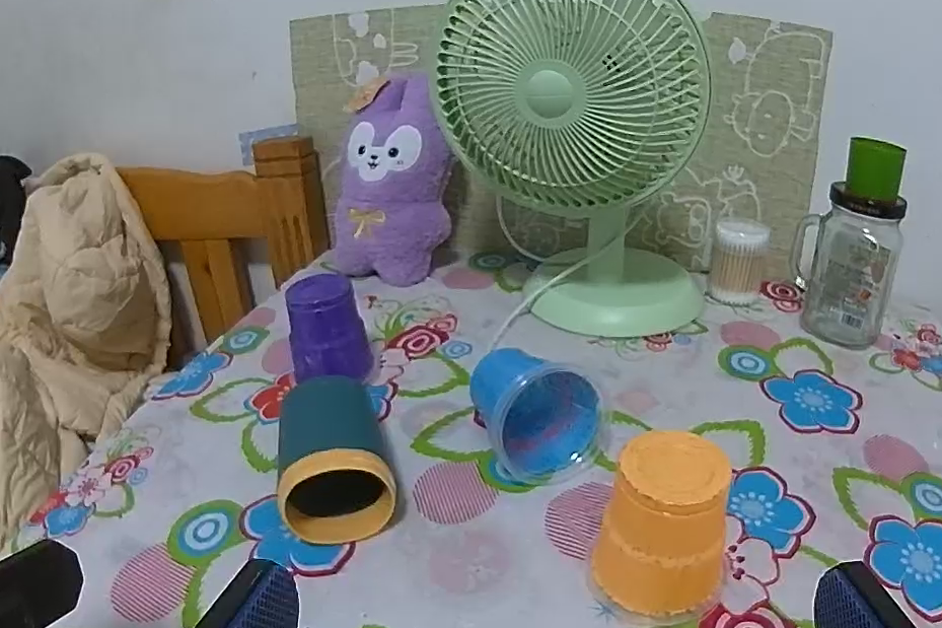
<question>Would moving the beige jacket located at (x=61, y=350) rightward in the camera view bring it horizontally closer to the green lid located at (x=872, y=162)? Answer in JSON.</question>
<answer>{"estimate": "yes"}</answer>
<question>If the purple cup located at (x=325, y=323)'s image x-coordinate (increasing rightward) were mistakenly reported using the green fan located at (x=573, y=80)'s, would the value be too small or too large? Answer in JSON.</question>
<answer>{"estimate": "too large"}</answer>
<question>In a depth map from this camera where larger values mean farther, would the orange cup located at (x=658, y=556) have a smaller value than the blue cup located at (x=539, y=410)? Answer in JSON.</question>
<answer>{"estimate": "yes"}</answer>
<question>Wiping the photo from its left edge toward its right edge, which gets reached sooner, the green fan located at (x=573, y=80) or the beige jacket located at (x=61, y=350)? Answer in JSON.</question>
<answer>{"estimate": "the beige jacket"}</answer>
<question>If you were aiming the camera, would you swing it left or right to put the purple cup located at (x=325, y=323) dead centre? Answer in JSON.</question>
<answer>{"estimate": "left"}</answer>
<question>If your eyes travel up the frame, which of the orange cup located at (x=658, y=556) or the beige jacket located at (x=61, y=350) is the final one they meet? Answer in JSON.</question>
<answer>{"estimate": "the beige jacket"}</answer>
